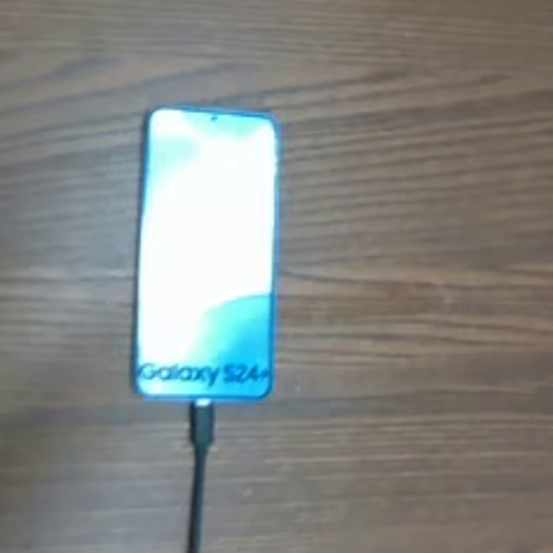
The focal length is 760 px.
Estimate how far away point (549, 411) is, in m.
0.452
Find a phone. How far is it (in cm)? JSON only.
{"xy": [209, 209], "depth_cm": 42.0}
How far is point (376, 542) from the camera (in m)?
0.420
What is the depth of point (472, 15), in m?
0.482
